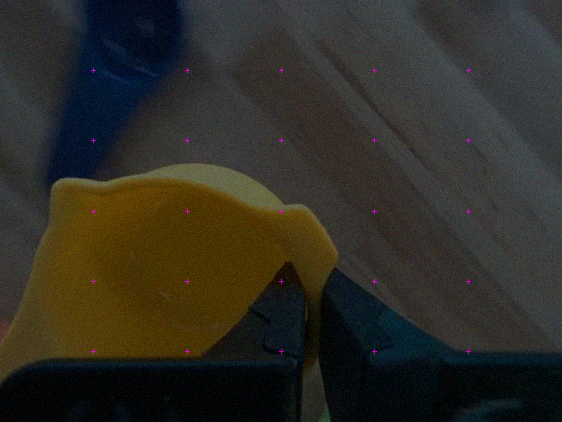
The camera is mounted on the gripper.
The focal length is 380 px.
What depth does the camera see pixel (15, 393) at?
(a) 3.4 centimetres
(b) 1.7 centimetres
a
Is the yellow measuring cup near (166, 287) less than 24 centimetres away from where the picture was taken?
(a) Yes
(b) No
a
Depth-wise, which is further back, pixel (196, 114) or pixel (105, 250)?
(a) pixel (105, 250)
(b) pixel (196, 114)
b
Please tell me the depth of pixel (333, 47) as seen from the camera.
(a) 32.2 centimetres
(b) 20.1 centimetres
b
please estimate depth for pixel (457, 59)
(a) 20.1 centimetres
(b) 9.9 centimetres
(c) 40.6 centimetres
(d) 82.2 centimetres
a
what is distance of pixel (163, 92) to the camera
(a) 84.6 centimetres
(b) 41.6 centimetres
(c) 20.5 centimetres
c
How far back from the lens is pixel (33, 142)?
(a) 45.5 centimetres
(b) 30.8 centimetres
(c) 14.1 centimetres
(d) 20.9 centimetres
d
